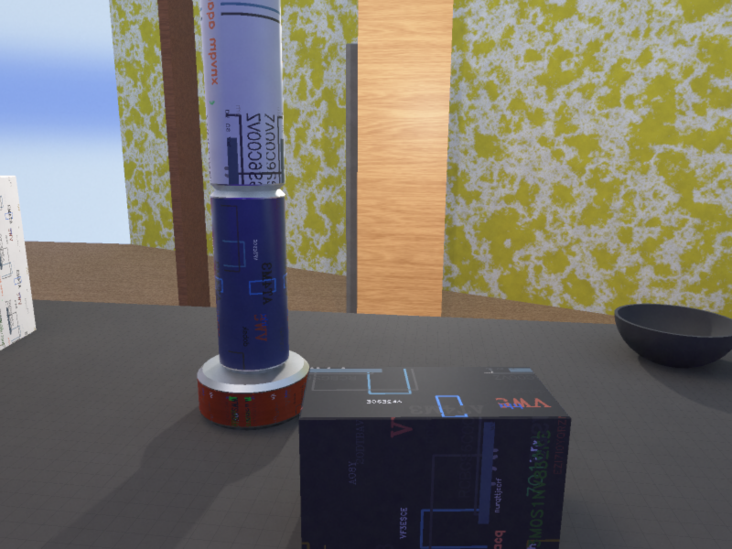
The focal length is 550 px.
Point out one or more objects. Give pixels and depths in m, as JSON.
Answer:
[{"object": "box", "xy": [431, 458], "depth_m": 0.254}, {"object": "can", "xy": [252, 394], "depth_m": 0.383}, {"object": "bowl", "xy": [672, 343], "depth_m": 0.485}]

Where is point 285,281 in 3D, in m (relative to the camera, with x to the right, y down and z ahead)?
(-0.060, 0.005, 0.408)

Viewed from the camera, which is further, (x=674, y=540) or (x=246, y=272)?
(x=246, y=272)

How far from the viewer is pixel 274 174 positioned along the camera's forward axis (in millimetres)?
378

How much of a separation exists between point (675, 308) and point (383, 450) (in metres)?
0.45

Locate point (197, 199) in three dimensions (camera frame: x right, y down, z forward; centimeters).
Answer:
(-67.4, -29.8, 217.9)

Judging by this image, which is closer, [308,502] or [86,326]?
[308,502]

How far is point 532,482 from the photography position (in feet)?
0.85

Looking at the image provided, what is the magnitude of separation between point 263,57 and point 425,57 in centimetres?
181.5

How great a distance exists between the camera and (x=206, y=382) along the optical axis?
0.40 m

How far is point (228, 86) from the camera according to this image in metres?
0.35

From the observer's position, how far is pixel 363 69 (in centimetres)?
205.9

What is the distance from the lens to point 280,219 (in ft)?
1.28

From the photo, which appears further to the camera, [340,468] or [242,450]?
[242,450]

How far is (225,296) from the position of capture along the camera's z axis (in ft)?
1.28

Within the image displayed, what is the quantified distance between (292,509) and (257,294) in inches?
5.80

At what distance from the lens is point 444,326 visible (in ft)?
2.07

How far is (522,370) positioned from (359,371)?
92 millimetres
